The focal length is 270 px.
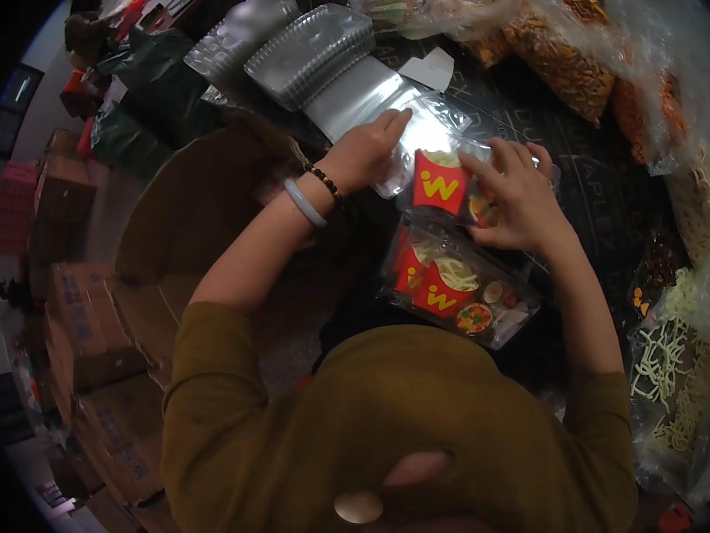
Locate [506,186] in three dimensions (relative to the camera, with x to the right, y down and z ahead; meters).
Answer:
(0.160, -0.087, 0.250)

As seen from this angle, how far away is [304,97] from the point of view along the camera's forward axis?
383 mm

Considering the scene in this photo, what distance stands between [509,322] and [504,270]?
92 millimetres

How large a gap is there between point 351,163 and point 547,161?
228 mm

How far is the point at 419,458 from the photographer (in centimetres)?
15.8

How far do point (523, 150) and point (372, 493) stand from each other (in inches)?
14.08

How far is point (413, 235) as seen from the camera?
0.41 meters

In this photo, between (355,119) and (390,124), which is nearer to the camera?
(390,124)

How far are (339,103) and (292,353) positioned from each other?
0.95m

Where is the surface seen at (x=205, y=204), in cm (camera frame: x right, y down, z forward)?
(-44.8, -18.2, 70.7)

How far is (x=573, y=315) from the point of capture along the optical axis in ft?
0.76

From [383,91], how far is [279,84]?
16.7 cm

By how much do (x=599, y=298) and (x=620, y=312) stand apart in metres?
0.19

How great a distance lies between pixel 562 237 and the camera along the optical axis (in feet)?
0.76

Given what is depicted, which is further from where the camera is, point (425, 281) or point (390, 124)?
point (425, 281)

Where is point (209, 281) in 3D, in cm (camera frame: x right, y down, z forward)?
(-16.5, 1.6, 27.6)

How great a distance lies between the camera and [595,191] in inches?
12.02

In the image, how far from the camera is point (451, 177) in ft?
0.98

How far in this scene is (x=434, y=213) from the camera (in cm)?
37.4

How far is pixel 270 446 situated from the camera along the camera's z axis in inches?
5.96
